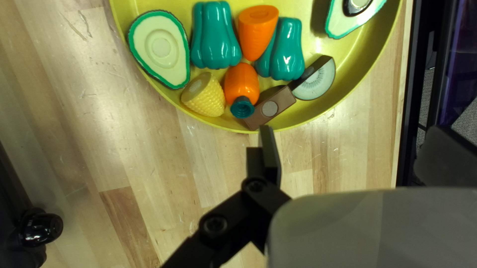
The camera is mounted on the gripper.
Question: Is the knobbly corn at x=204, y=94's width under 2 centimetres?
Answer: nope

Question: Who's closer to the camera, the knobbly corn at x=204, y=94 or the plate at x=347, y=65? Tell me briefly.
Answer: I'd say the knobbly corn.

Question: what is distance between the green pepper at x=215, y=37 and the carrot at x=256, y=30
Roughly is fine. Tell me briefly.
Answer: That's roughly 4 centimetres.

